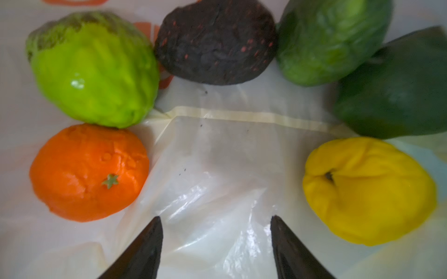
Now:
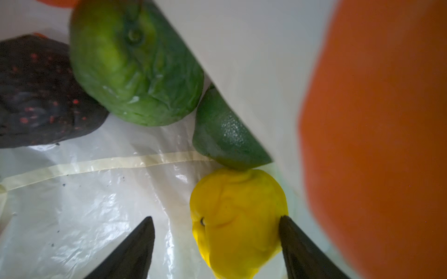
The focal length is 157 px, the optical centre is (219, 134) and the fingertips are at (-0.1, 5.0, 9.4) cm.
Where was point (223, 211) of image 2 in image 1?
[369, 165]
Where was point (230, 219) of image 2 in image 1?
[380, 173]
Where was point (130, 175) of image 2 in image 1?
[254, 129]
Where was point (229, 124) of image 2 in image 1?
[404, 82]
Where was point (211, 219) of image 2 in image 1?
[354, 170]
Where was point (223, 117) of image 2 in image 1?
[399, 76]
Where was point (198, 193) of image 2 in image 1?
[326, 151]
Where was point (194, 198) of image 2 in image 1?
[318, 156]
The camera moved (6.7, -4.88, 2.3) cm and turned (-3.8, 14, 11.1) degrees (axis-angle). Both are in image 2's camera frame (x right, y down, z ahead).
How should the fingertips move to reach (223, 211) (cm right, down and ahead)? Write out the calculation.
Match in image 1: (369, 165)
Lens distortion: small
Corrected for the turn = (369, 165) rotated by (3.8, -14, -11.1) degrees = (310, 129)
Parallax in x = 310 - 223 = 87 px
Pixels from centre = 310 - 219 = 91 px
Depth = (focal length * move right - pixels from centre * move ahead) / parallax = (157 * 6.7 - 91 * 2.3) / 87 = (1051.9 - 209.3) / 87 = 842.6 / 87 = 9.7 cm
Right of the camera: about 0.3 cm
Down from the camera: about 4.5 cm
From the fingertips = (right, down, depth) - fingertips = (0.3, 4.5, 9.7) - (-0.1, 5.0, 9.4) = (0.4, -0.5, 0.3) cm
Between the fingers? yes
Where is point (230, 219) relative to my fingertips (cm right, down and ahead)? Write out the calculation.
Match in image 1: (380, 173)
Lens distortion: small
Corrected for the turn = (380, 173) rotated by (3.8, -14, -11.1) degrees = (318, 134)
Parallax in x = 318 - 230 = 88 px
Pixels from centre = 318 - 219 = 99 px
Depth = (focal length * move right - pixels from centre * move ahead) / parallax = (157 * 6.7 - 99 * 2.3) / 88 = (1051.9 - 227.7) / 88 = 824.2 / 88 = 9.4 cm
Right of the camera: about 0.7 cm
Down from the camera: about 4.7 cm
From the fingertips = (right, down, depth) - fingertips = (0.7, 4.7, 9.4) - (-0.1, 5.0, 9.4) = (0.8, -0.3, 0.0) cm
Between the fingers? yes
